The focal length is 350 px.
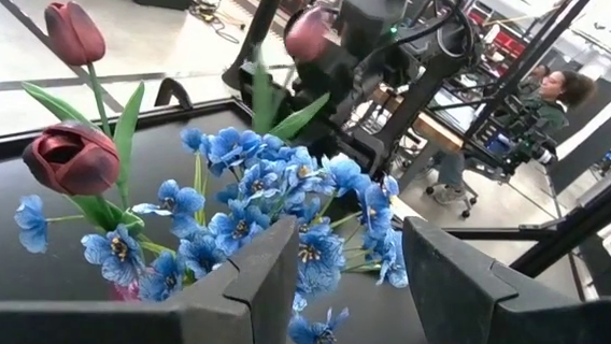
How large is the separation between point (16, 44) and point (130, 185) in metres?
2.302

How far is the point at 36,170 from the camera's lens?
14.4 cm

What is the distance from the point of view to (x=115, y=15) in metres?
3.020

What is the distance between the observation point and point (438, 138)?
5.713 ft

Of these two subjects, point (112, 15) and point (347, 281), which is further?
point (112, 15)

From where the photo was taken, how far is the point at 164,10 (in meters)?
3.537

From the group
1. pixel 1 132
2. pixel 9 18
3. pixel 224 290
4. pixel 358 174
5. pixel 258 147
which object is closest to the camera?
pixel 224 290

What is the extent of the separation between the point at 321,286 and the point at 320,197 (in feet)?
0.207

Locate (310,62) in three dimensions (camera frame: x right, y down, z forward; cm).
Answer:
(0.5, -10.7, 34.4)

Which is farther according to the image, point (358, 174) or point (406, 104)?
point (406, 104)

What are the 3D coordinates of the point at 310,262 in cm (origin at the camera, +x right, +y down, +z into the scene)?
(0.3, 4.5, 17.3)

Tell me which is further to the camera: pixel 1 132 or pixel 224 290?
pixel 1 132

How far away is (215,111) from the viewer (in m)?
0.844

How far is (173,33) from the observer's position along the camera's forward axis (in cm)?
327.6

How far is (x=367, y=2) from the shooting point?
1.151 feet

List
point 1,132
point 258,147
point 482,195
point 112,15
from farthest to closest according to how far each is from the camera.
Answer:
point 482,195 > point 112,15 > point 1,132 > point 258,147

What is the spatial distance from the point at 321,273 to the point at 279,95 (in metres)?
0.236

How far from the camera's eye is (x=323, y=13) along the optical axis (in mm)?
352

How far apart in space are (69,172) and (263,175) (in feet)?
0.353

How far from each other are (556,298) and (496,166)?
194.7 centimetres

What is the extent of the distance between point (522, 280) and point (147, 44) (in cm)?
332.7

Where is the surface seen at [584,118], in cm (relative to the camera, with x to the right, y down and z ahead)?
(405.7, -77.5, 481.5)

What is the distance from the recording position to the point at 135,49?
2755mm
